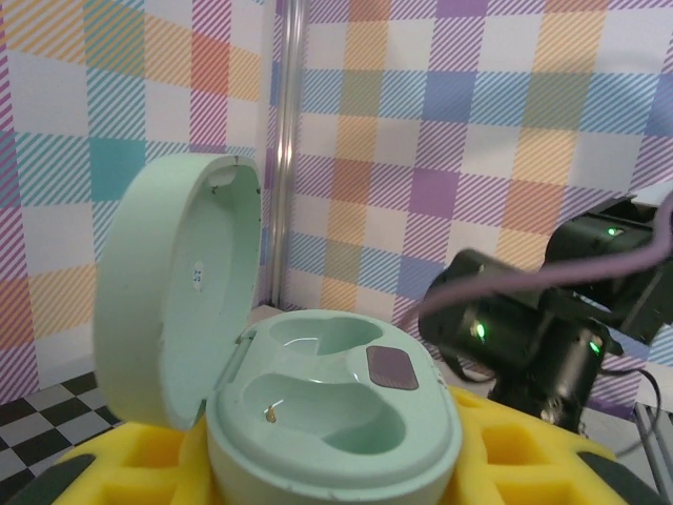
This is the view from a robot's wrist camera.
| sensor-to-point (284, 257) distance | 38.3 inches. |
| the open case seen at (334, 421) camera range | 2.5 inches. |
| estimated depth of point (603, 124) | 25.6 inches. |
